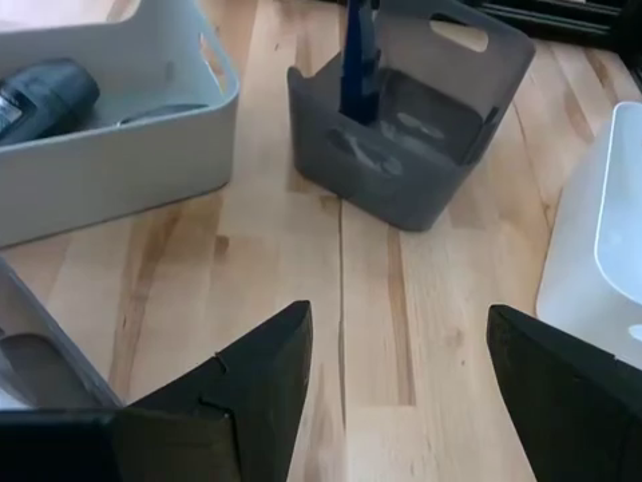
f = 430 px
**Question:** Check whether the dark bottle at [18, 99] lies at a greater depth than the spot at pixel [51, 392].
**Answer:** yes

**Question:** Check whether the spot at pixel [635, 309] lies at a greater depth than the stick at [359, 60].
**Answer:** no

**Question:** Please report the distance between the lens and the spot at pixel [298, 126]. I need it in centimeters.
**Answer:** 30.2 centimeters

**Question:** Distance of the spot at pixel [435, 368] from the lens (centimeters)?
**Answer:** 26.8 centimeters

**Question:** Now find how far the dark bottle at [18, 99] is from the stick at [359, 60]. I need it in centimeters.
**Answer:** 22.1 centimeters

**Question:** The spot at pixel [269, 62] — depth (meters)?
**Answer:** 0.414 meters

